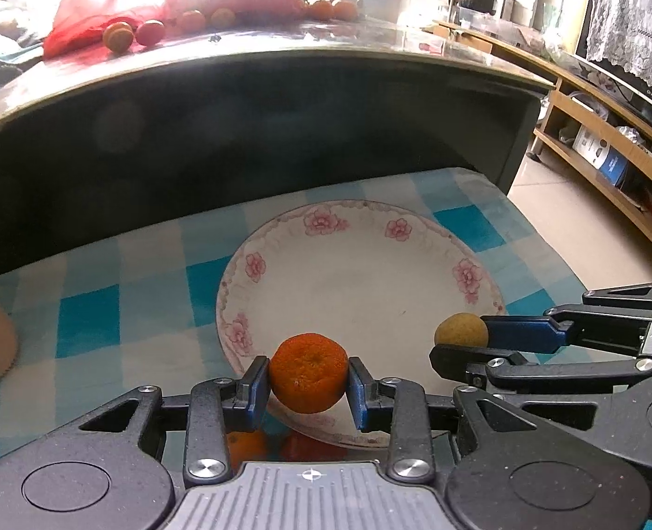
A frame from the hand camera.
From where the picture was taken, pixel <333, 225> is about 26.2 centimetres away.
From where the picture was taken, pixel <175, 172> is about 24.3 centimetres away.
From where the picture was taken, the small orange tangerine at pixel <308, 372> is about 12.7 centimetres away.
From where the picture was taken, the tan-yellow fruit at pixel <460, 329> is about 16.0 centimetres away.
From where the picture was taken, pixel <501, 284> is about 26.3 centimetres away.
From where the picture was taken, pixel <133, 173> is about 22.6 centimetres away.
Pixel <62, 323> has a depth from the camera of 20.2 centimetres.
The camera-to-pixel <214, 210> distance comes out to 28.4 centimetres.
